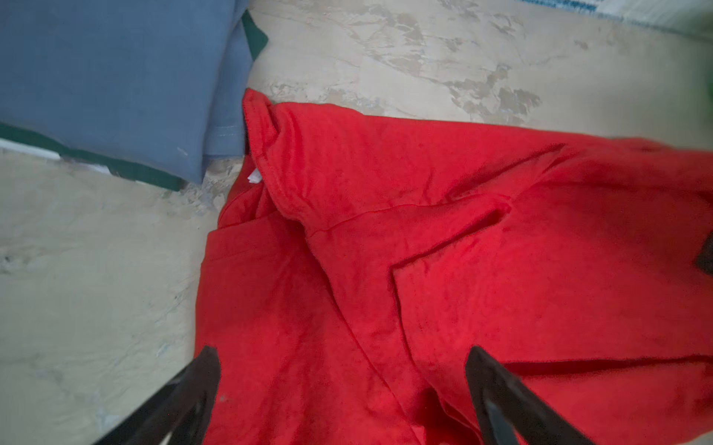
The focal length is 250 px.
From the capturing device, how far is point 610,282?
0.834 ft

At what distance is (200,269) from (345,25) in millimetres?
317

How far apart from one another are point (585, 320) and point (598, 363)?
1.33 inches

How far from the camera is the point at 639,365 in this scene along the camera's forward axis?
234 mm

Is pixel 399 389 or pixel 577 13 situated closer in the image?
pixel 399 389

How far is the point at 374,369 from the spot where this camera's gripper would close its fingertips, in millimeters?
123

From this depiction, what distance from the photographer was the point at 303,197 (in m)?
0.22

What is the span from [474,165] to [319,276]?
7.92 inches

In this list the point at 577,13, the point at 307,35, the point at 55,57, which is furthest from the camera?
the point at 577,13

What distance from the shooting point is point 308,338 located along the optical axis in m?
0.20

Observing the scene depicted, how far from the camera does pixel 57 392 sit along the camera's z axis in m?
0.17

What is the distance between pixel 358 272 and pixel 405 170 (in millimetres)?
112

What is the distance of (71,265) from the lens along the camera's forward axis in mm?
193

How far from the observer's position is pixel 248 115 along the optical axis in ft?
0.68

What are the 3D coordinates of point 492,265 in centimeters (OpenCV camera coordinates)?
(14.1, 4.4, 23.8)

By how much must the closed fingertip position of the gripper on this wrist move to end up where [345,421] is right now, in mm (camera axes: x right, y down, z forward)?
(1, 87, 84)

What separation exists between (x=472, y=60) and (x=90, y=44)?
38.6cm

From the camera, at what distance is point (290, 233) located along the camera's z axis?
21.2 centimetres

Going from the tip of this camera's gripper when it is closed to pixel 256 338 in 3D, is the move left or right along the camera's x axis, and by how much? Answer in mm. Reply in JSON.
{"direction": "left", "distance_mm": 66}

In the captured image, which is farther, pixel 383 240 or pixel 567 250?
pixel 567 250

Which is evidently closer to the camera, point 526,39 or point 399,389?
point 399,389

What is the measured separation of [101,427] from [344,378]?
0.16 metres

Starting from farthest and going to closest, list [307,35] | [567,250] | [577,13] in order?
[577,13] > [307,35] > [567,250]

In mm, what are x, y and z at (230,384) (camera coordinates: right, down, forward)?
(-82, 114, 179)

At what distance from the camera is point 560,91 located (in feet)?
1.11

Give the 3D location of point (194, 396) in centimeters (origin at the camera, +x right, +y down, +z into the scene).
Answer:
(-4.7, 5.3, 7.8)

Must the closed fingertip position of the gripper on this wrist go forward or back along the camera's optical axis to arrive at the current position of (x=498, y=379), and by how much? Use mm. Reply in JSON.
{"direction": "back", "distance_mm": 19}
